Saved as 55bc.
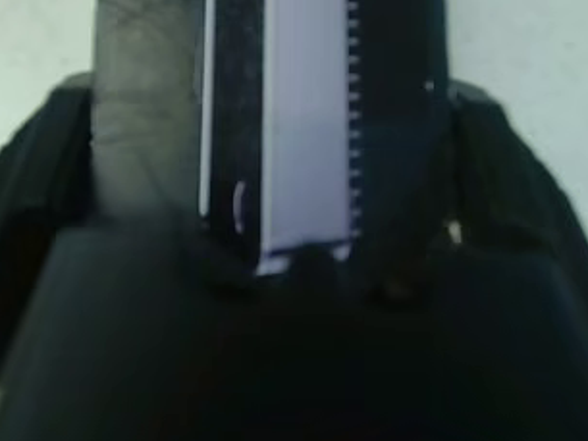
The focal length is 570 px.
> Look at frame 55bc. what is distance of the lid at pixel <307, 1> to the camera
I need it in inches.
3.5 inches.
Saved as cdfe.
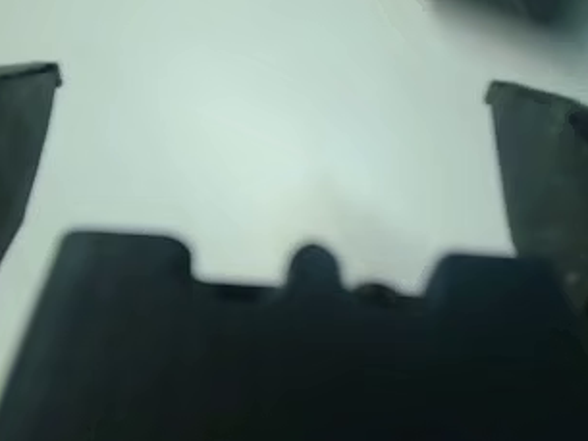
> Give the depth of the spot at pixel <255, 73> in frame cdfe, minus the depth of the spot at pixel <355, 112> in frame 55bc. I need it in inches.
4.7 inches.
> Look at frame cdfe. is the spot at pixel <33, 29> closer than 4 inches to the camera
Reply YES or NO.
NO.
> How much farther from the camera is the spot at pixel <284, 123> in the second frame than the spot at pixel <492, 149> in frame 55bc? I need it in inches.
4.2 inches.
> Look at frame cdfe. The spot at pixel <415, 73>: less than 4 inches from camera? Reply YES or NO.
NO.
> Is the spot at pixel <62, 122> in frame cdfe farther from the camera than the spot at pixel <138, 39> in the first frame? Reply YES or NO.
YES.
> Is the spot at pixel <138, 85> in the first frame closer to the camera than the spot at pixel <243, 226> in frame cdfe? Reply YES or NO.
YES.
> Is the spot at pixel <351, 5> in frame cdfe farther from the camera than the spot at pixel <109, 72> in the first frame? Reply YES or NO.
YES.
